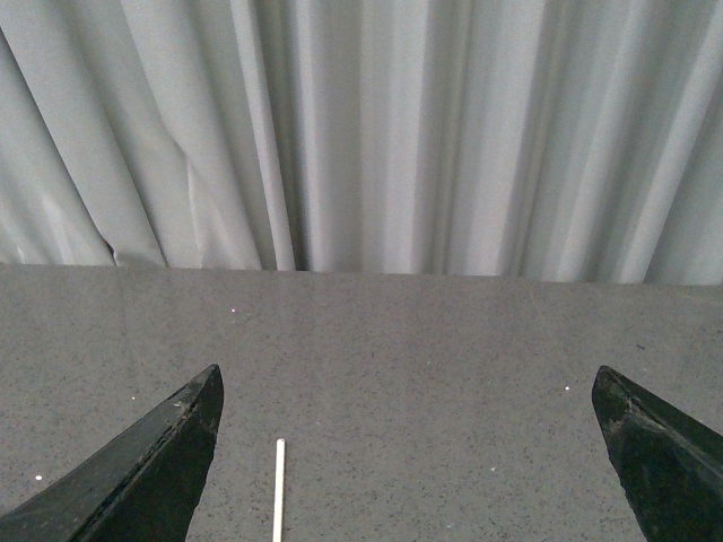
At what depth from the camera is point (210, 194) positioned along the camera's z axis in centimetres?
64.6

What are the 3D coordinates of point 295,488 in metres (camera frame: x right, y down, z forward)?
(-0.057, 0.182, 0.384)

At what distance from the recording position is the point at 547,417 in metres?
0.451

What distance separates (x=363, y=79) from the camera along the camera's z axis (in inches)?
23.66

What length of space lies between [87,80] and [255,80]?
0.728ft

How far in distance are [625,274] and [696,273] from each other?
10.8 cm

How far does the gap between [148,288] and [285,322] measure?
0.755ft

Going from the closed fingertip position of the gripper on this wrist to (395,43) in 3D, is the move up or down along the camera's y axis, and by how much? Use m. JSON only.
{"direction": "up", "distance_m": 0.314}

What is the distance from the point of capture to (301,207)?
0.694 m

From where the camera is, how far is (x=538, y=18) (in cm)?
51.7

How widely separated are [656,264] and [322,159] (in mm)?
540

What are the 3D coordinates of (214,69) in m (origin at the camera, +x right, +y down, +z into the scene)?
(-0.190, -0.266, 0.574)

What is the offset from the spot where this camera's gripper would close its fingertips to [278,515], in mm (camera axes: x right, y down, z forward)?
(-75, 170, 259)

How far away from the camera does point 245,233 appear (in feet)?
2.275

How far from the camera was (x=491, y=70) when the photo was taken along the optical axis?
578mm

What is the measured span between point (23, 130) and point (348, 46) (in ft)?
1.495

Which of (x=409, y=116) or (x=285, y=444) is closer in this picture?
(x=285, y=444)

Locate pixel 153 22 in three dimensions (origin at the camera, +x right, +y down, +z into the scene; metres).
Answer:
(-0.239, -0.291, 0.510)

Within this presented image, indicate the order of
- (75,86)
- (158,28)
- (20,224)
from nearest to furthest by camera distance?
1. (158,28)
2. (75,86)
3. (20,224)

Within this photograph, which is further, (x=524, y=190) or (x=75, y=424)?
(x=524, y=190)

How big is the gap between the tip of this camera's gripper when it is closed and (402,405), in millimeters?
382

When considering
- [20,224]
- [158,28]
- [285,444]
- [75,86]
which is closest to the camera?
[285,444]

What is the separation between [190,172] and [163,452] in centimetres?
61.4

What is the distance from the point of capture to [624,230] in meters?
0.666

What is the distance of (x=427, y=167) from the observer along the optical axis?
2.076 feet

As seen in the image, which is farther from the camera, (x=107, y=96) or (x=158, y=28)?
(x=107, y=96)

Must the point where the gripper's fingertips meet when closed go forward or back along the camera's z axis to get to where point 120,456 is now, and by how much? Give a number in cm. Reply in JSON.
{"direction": "back", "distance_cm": 3.1}
